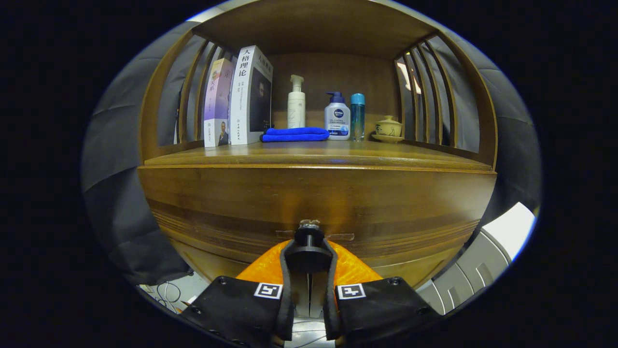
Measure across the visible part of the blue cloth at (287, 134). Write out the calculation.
Actual size ≈ 15.0 cm
Edges: (262, 135), (328, 133)
Apparent size = √((328 − 262)² + (135 − 133)²) = 66 px
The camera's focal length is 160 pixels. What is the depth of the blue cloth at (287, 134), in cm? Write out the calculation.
Depth = focal length × actual size ÷ apparent size = 160 × 15.0 ÷ 66 = 36.4 cm
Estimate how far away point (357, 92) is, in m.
0.44
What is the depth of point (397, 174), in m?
0.11
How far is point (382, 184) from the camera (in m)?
0.12
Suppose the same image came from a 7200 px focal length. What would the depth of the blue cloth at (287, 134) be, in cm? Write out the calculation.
Depth = focal length × actual size ÷ apparent size = 7200 × 15.0 ÷ 66 = 1636.4 cm
